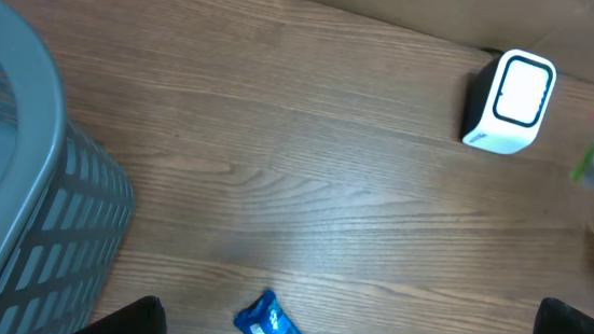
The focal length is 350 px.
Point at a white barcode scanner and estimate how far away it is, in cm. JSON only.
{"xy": [511, 86], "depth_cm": 45.8}
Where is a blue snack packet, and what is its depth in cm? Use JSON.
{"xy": [262, 321], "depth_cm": 41.8}
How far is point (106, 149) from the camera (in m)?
0.415
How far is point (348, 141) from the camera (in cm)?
48.2
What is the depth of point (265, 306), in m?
0.423
